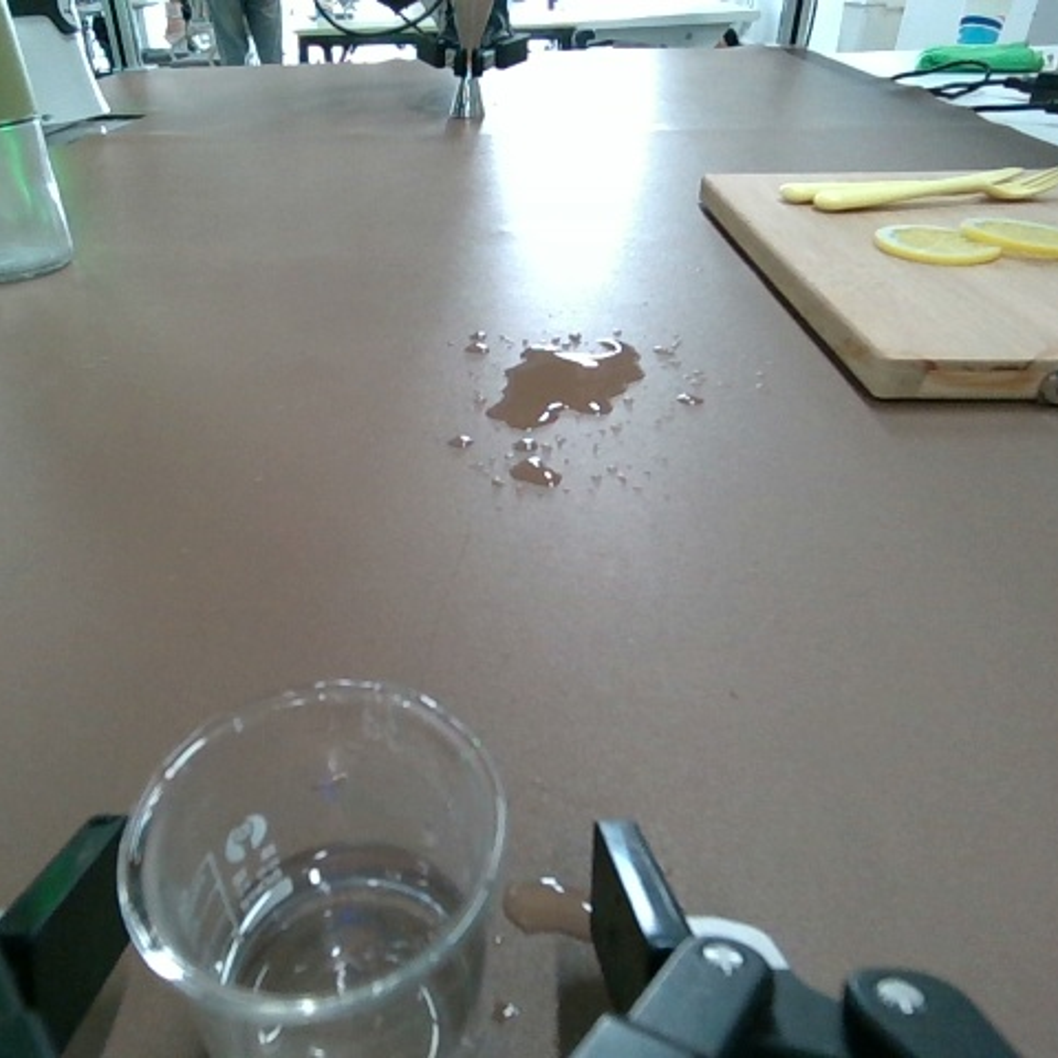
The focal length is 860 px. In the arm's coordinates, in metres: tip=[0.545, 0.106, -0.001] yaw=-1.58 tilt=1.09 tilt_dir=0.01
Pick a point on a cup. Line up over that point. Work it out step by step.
Cup: at (311, 854)
Where the gripper would land: (370, 843)
Offset right in the image: about -0.011 m
Offset up in the image: about -0.004 m
Image right, in the arm's axes = (cos(yaw), sin(yaw)) = (cos(-1.58), sin(-1.58)) = (-0.009, -1.000)
Image up, in the arm's axes = (-sin(yaw), cos(yaw)) = (1.000, -0.009)
Move = offset right * image right + offset up * image up = -0.011 * (-0.009, -1.000) + (-0.004) * (1.000, -0.009) = (-0.004, 0.011) m
Goal = tip + move = (0.545, 0.106) + (-0.004, 0.011) = (0.541, 0.117) m
Distance to move = sqrt((-0.004)^2 + 0.011^2) = 0.012 m
Already lined up (within 0.02 m)? 0.012 < 0.02, so yes
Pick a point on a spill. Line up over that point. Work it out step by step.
Spill: at (541, 904)
Where the gripper would land: (370, 843)
Offset right in the image: about 0.031 m
Offset up in the image: about -0.009 m
Image right, in the arm's axes = (cos(yaw), sin(yaw)) = (cos(-1.58), sin(-1.58)) = (-0.009, -1.000)
Image up, in the arm's axes = (-sin(yaw), cos(yaw)) = (1.000, -0.009)
Move = offset right * image right + offset up * image up = 0.031 * (-0.009, -1.000) + (-0.009) * (1.000, -0.009) = (-0.009, -0.031) m
Goal = tip + move = (0.545, 0.106) + (-0.009, -0.031) = (0.536, 0.075) m
Distance to move = sqrt((-0.009)^2 + (-0.031)^2) = 0.032 m
Already lined up (within 0.02 m)? 0.032 >= 0.02, so no
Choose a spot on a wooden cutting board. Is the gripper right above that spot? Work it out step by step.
Wooden cutting board: at (929, 331)
Where the gripper would land: (370, 843)
Offset right in the image: about 0.217 m
Offset up in the image: about 0.223 m
Image right, in the arm's axes = (cos(yaw), sin(yaw)) = (cos(-1.58), sin(-1.58)) = (-0.009, -1.000)
Image up, in the arm's axes = (-sin(yaw), cos(yaw)) = (1.000, -0.009)
Move = offset right * image right + offset up * image up = 0.217 * (-0.009, -1.000) + 0.223 * (1.000, -0.009) = (0.221, -0.219) m
Goal = tip + move = (0.545, 0.106) + (0.221, -0.219) = (0.766, -0.113) m
Distance to move = sqrt(0.221^2 + (-0.219)^2) = 0.311 m
Lined up (within 0.02 m)? 0.311 >= 0.02, so no
